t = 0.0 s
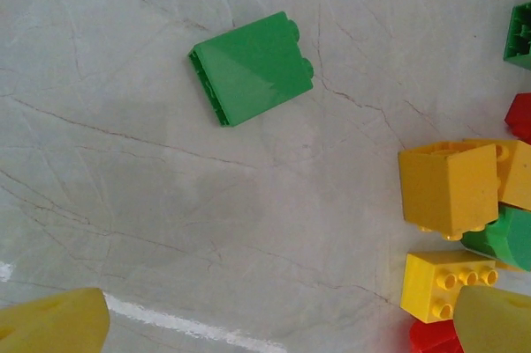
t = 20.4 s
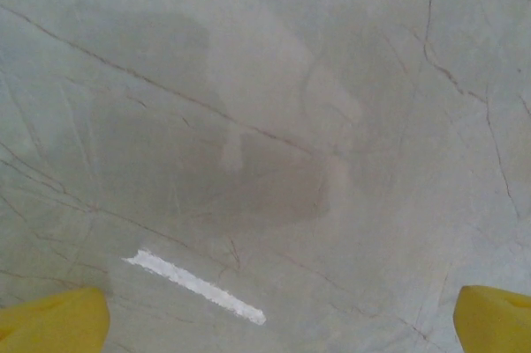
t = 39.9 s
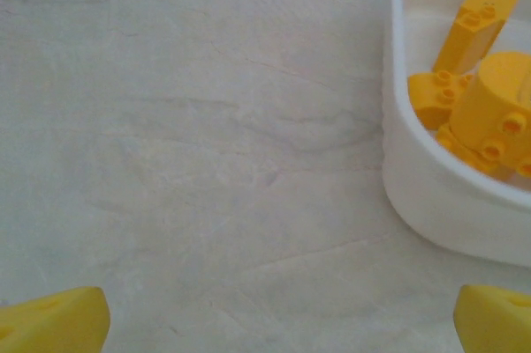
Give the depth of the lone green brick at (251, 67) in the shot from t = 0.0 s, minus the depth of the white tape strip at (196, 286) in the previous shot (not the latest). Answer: 21mm
